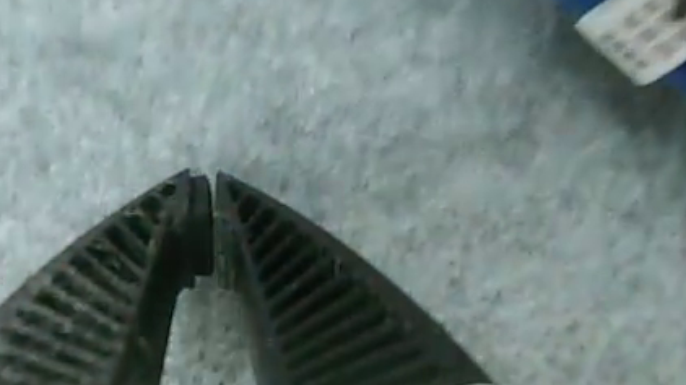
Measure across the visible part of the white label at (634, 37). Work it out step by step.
Real size ≈ 1.2 cm
Edge pixels: (607, 57), (679, 7)
Apparent size = √((679 - 607)² + (57 - 7)²) = 88 px
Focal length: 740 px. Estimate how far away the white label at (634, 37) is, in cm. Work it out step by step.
Distance = focal length · real size / apparent size = 740 · 1.2 / 88 = 10.1 cm
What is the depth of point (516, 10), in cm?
13.0
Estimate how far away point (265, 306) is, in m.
0.098
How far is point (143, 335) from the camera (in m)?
0.097
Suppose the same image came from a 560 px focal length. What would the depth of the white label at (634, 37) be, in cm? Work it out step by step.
Distance = focal length · real size / apparent size = 560 · 1.2 / 88 = 7.6 cm
